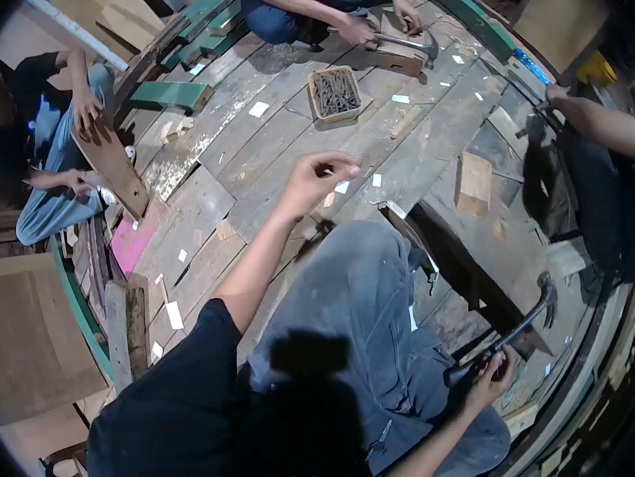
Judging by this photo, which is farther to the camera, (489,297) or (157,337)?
(157,337)

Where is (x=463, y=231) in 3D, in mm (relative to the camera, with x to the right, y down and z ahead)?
(276, -12, 402)

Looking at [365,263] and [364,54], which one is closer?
[365,263]

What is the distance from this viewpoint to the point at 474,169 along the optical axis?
0.374 m

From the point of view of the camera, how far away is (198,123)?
66.5 centimetres

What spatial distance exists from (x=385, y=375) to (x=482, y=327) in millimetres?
318

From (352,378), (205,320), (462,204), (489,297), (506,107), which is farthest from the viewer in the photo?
(506,107)

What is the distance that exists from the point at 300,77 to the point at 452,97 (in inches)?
18.49

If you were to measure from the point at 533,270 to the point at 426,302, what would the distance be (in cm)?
27.6

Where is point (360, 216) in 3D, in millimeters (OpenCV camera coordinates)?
(101, -52, 560)

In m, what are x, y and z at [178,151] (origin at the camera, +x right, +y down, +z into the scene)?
(-0.458, -0.286, 0.668)

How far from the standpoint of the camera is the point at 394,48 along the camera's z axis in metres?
0.526

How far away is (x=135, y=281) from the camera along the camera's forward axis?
0.668 metres

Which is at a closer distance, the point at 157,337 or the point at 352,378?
the point at 352,378

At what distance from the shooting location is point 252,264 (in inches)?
13.11

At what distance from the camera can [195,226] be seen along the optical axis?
62.6cm

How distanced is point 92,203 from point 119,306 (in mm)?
456

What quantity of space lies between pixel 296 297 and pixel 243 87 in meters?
0.685

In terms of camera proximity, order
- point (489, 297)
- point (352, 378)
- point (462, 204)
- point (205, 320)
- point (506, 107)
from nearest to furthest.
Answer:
point (205, 320)
point (352, 378)
point (462, 204)
point (489, 297)
point (506, 107)

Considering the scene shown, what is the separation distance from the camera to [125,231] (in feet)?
2.291

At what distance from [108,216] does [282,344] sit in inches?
36.01

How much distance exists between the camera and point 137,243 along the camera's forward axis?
67.9cm

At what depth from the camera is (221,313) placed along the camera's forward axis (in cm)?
30.4
